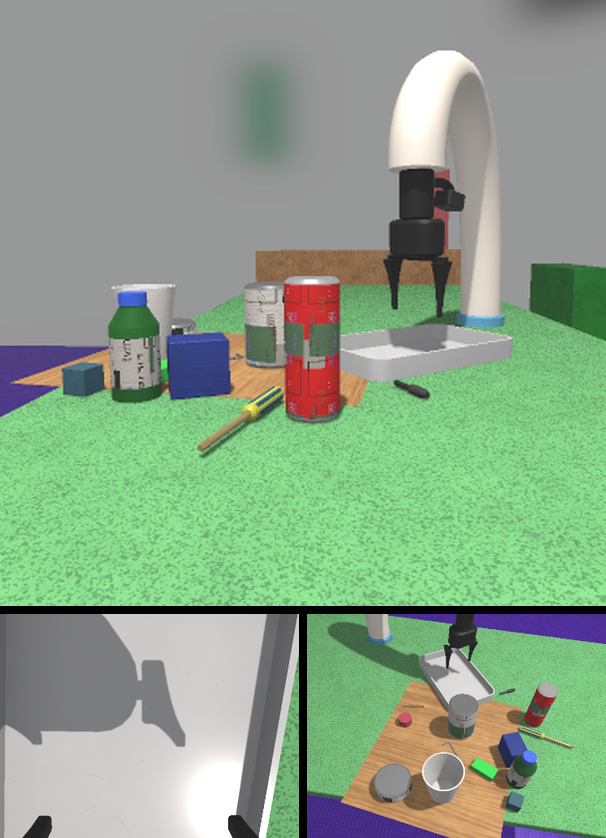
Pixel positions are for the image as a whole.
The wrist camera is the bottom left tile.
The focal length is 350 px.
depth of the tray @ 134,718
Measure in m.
Estimated at 0.207 m.

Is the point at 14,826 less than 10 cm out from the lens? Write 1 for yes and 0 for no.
0

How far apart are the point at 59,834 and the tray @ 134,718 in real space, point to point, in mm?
About 87 mm, straight-line.

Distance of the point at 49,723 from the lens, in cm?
I'd estimate 20.7 cm.

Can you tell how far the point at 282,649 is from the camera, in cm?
19.1 cm or so.

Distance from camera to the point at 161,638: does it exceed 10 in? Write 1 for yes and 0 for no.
0

